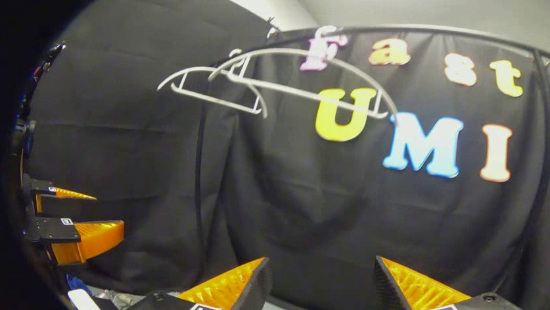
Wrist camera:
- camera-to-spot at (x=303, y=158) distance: 40.2 inches.
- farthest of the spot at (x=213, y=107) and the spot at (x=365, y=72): The spot at (x=213, y=107).
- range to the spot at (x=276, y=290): 39.1 inches.
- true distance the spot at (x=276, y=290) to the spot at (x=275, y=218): 20.3 inches.
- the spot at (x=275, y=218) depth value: 41.3 inches.
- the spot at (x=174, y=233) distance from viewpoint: 41.1 inches.
